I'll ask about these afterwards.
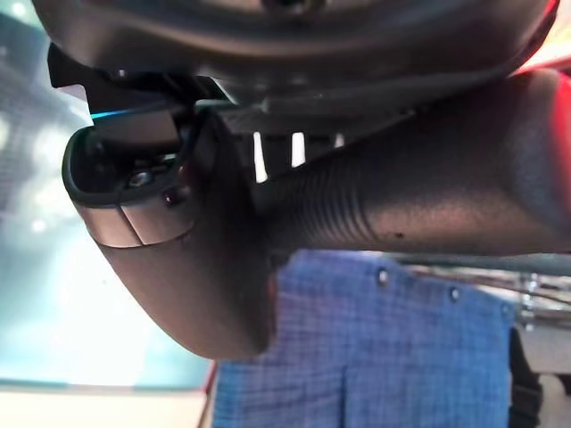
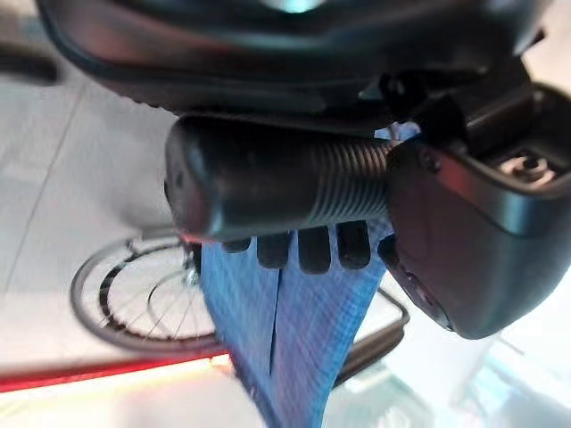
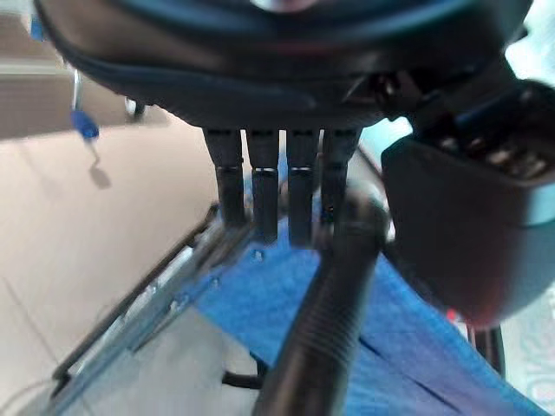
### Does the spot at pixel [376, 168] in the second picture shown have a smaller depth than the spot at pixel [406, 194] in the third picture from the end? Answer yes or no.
no

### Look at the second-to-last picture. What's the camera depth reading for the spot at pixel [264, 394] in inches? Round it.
approx. 11 inches

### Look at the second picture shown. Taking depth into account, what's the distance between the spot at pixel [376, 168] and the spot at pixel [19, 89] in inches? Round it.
approx. 30 inches

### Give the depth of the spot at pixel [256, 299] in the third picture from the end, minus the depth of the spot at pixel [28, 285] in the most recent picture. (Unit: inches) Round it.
-19 inches

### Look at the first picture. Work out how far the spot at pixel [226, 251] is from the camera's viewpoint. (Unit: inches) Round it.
approx. 3 inches

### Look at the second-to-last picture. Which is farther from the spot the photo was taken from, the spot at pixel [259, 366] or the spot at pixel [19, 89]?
the spot at pixel [19, 89]

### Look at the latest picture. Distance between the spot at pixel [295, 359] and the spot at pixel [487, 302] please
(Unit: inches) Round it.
approx. 2 inches

